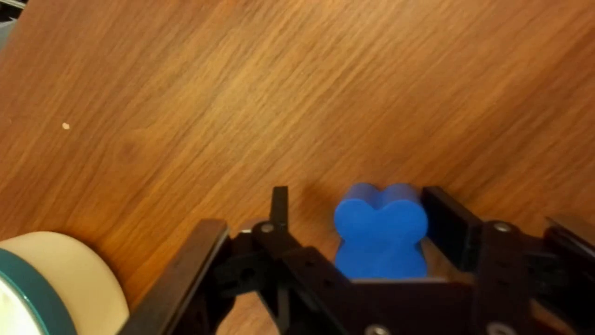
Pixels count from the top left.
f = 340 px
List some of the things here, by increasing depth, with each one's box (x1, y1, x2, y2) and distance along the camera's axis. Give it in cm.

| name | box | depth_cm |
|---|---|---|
| blue plastic block | [334, 183, 428, 279] | 14.2 |
| white and teal container | [0, 232, 129, 335] | 18.4 |

